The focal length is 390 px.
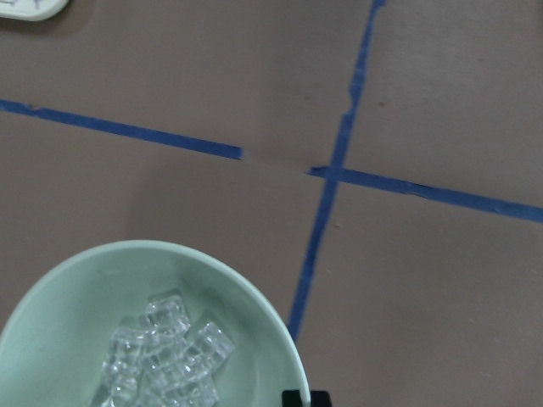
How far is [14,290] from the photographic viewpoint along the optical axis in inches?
12.71

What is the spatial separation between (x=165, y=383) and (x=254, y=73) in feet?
0.738

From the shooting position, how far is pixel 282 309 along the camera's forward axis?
0.284 m

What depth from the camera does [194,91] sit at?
31.4 centimetres

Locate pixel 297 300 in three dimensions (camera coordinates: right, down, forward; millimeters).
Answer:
(18, 71, 284)

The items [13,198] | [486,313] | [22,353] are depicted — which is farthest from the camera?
[13,198]

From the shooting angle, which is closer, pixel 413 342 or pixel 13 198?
pixel 413 342

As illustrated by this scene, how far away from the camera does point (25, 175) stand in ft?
1.090

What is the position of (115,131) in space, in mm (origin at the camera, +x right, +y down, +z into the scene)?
(-129, -58, 322)

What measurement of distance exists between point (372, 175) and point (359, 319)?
0.337 feet

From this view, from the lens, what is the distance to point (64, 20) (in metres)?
0.342

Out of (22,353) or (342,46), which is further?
(342,46)

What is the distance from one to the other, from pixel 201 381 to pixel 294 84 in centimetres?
21.4

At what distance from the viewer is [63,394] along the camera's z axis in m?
0.192

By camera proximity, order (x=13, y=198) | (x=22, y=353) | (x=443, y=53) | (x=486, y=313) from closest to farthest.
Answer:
(x=22, y=353)
(x=486, y=313)
(x=443, y=53)
(x=13, y=198)

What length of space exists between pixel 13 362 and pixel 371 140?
24.9cm

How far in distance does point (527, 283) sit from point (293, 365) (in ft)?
0.569

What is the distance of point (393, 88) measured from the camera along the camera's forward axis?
11.31 inches

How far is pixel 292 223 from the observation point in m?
0.290

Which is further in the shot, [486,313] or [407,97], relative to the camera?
[407,97]

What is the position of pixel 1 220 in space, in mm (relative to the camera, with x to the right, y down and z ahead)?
(-230, 15, 332)

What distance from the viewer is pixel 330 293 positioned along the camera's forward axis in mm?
280

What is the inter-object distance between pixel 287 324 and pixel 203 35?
0.776 feet
